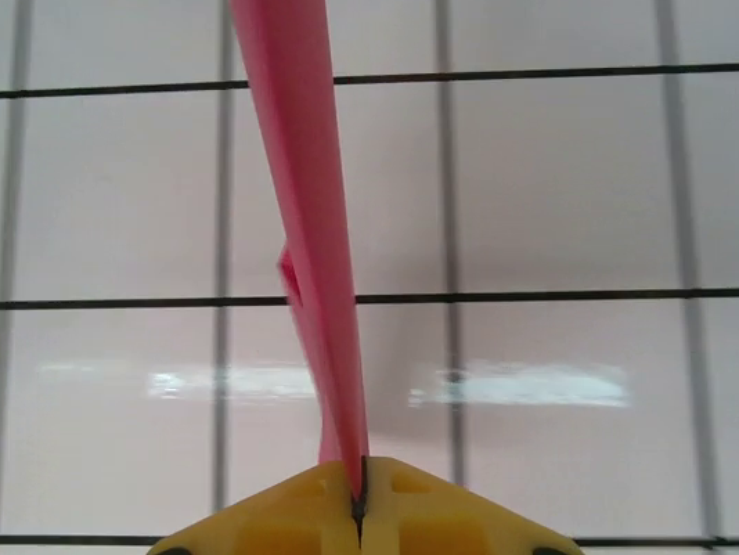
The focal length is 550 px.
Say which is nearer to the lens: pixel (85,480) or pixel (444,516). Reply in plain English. Looks like pixel (444,516).
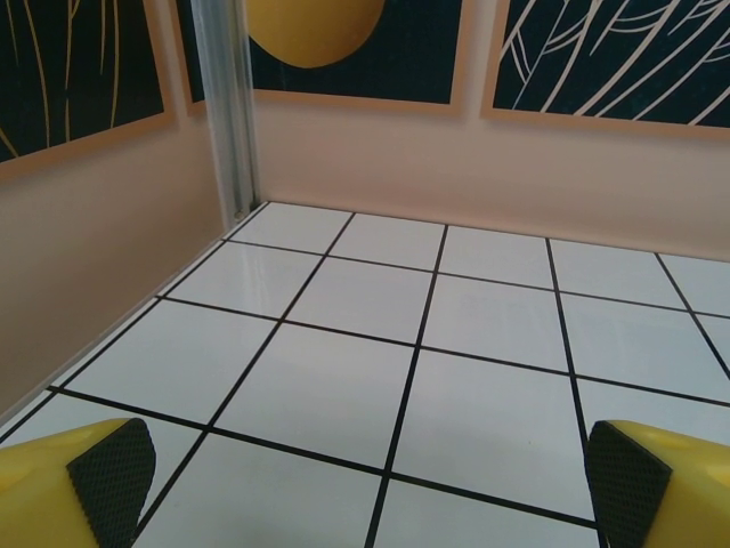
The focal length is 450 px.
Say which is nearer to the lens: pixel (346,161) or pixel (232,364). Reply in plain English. Looks like pixel (232,364).
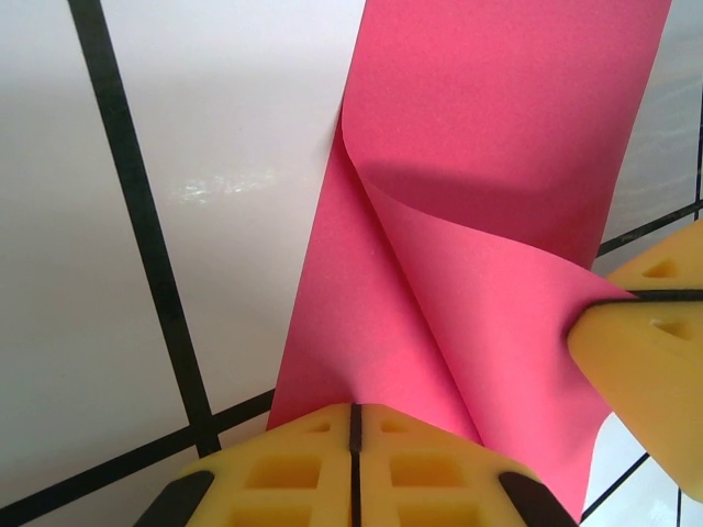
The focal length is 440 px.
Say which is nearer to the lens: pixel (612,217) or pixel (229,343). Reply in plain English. Looks like pixel (229,343).
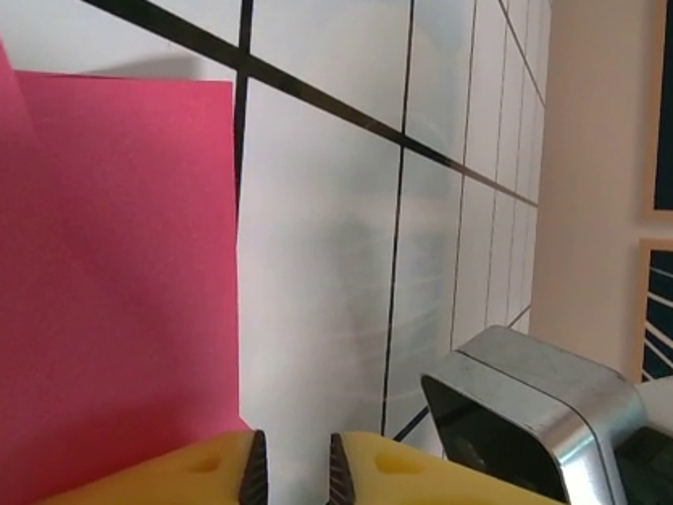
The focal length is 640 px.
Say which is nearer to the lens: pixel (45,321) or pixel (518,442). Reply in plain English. Looks like pixel (45,321).
